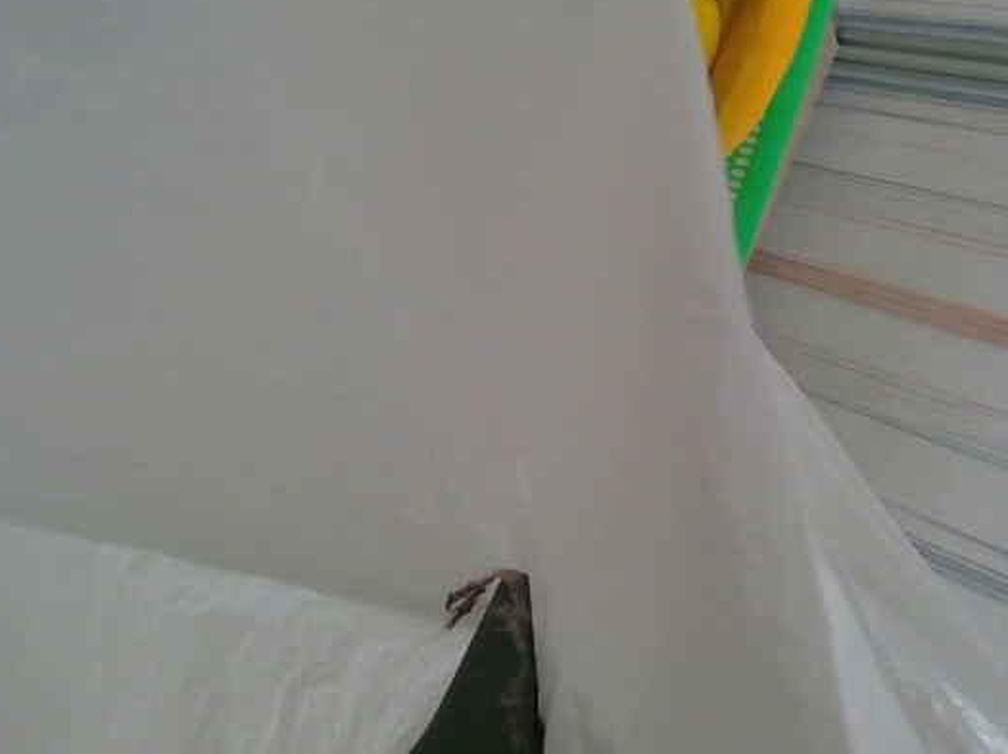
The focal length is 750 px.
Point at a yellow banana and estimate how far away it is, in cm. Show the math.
Pixel: (765, 27)
Edge pixels: (724, 18), (802, 30)
Size in the image = √((802 − 724)² + (30 − 18)²) = 79 px
Physical size ≈ 4.4 cm
Depth = focal length × physical size ÷ size in the image = 750 × 4.4 ÷ 79 = 41.8 cm
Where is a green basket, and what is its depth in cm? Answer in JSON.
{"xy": [755, 164], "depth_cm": 45.9}
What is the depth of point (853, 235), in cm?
79.7
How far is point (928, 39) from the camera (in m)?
0.766
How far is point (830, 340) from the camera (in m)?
0.791
